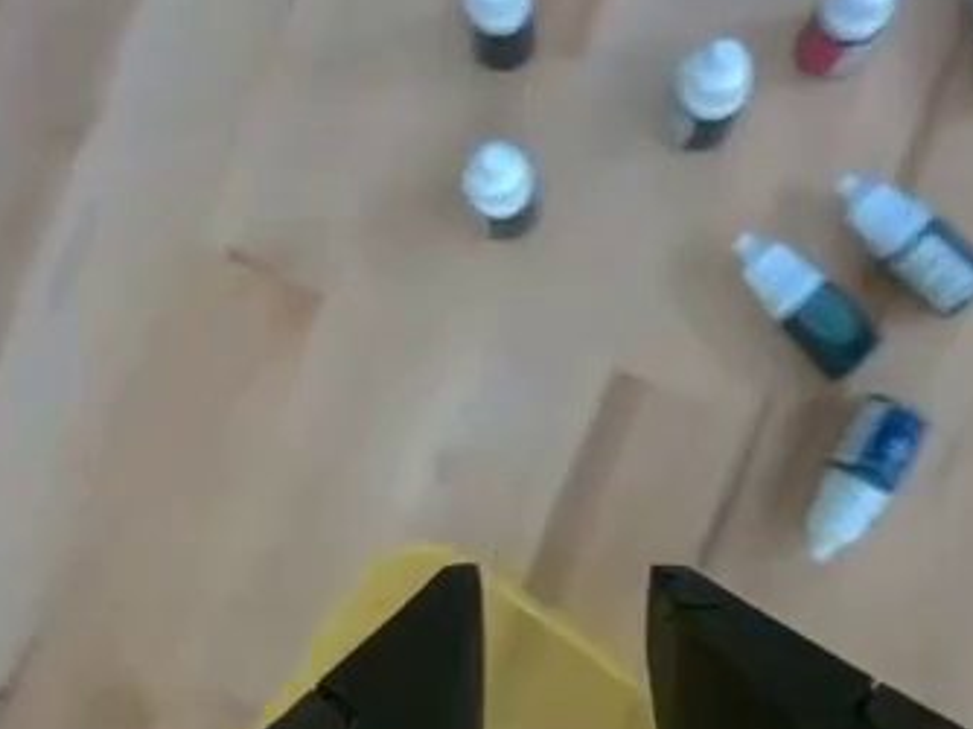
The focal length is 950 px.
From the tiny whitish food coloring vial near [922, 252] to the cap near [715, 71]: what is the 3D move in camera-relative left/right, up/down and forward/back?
left: 60 millimetres, then up: 42 millimetres, then back: 17 millimetres
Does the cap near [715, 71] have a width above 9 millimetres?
yes
